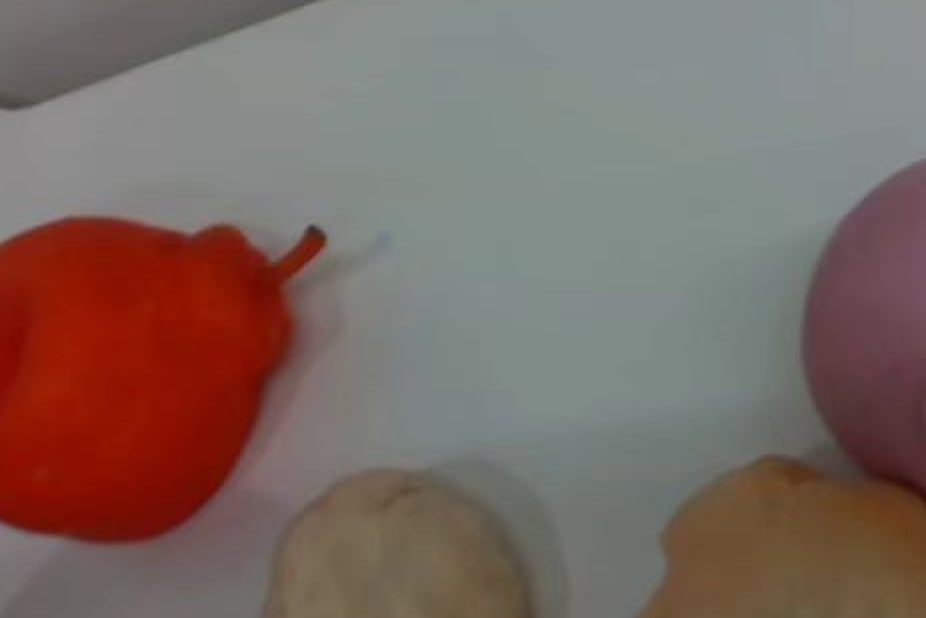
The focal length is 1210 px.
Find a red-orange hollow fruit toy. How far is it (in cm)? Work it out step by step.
Location: (117, 345)
Edges: (122, 540), (138, 224)
Span in the image = √((138 - 122)² + (540 - 224)²) = 316 px
Physical span ≈ 7.7 cm
Distance from the camera = focal length · physical span / span in the image = 1210 · 7.7 / 316 = 29.5 cm
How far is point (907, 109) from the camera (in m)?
0.256
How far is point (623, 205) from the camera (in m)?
0.284
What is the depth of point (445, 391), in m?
0.289
